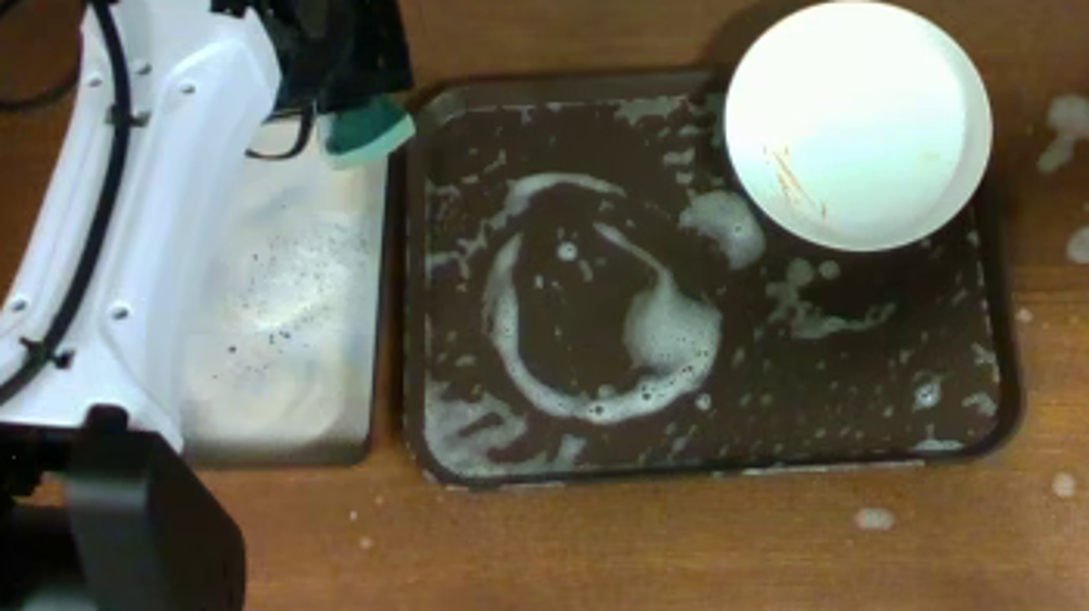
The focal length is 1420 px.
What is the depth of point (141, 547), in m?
0.451
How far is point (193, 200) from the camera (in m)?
0.518
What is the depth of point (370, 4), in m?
0.741
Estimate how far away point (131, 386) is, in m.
0.463
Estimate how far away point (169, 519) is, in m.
0.462
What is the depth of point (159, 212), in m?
0.497
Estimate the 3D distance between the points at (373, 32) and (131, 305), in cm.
29.5
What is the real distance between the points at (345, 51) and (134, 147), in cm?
21.6
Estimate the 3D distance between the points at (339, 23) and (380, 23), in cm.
5.7
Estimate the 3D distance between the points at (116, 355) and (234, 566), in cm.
10.4
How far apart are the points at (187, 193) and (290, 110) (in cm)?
23.6
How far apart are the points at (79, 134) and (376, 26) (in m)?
0.248
